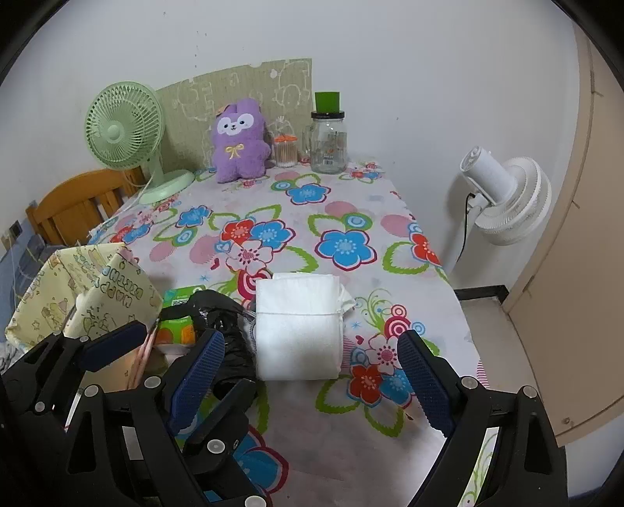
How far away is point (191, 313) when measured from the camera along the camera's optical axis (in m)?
0.198

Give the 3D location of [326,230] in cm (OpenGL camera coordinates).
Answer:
(2.4, 5.3, -34.5)

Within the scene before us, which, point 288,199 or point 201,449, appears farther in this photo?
point 288,199

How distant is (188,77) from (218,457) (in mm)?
736

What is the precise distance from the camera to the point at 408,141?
1.864 ft

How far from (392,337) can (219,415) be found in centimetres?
17.7

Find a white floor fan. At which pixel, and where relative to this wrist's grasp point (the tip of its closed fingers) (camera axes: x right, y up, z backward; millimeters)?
(503, 199), offset (509, 215, -333)

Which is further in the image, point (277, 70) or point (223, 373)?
point (277, 70)

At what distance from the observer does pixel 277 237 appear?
1.108 feet

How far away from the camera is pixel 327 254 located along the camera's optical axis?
0.306 m

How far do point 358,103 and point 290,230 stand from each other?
1.404 feet

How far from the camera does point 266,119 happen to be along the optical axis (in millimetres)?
536

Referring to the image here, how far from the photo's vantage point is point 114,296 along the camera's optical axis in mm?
168

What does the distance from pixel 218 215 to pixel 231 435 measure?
0.379m

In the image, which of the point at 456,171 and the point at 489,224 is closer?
the point at 489,224

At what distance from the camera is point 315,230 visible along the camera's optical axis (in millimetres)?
344

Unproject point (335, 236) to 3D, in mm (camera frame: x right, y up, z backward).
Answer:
(36, 43, -333)

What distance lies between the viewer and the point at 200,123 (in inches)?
20.66
